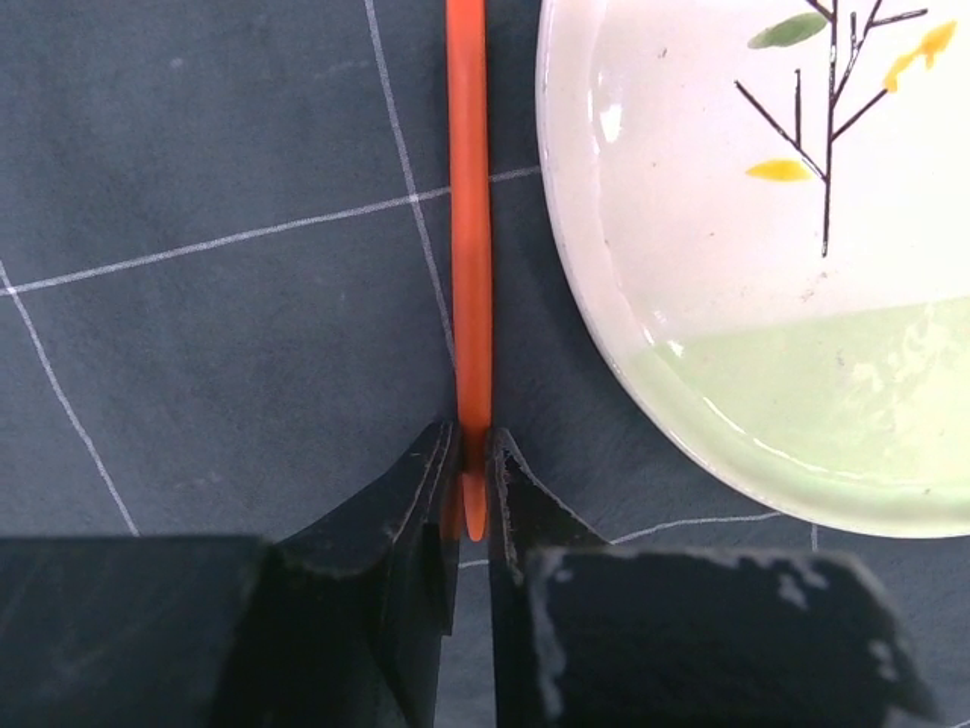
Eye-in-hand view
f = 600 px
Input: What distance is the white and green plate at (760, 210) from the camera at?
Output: 12.6 centimeters
